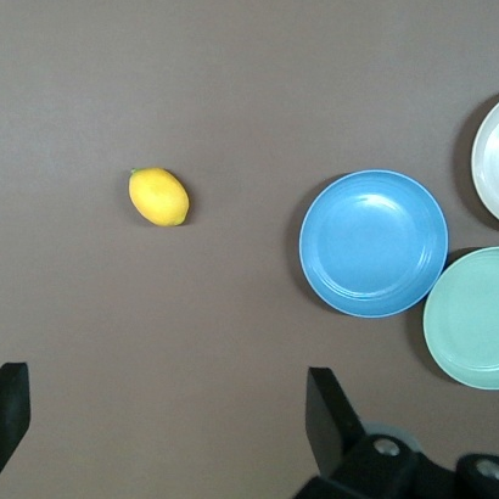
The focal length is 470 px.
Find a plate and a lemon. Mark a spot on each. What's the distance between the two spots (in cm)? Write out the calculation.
Plate: at (374, 240), depth: about 64.0 cm
Lemon: at (158, 195), depth: about 59.3 cm
Offset across the image: about 29.5 cm
Depth offset = 64.0 - 59.3 = 4.7 cm
Total distance = sqrt(offset across the image^2 + depth offset^2) = sqrt(29.5^2 + 4.7^2) = 29.9 cm
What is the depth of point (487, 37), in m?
0.62
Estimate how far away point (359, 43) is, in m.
0.63
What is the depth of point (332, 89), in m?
0.63
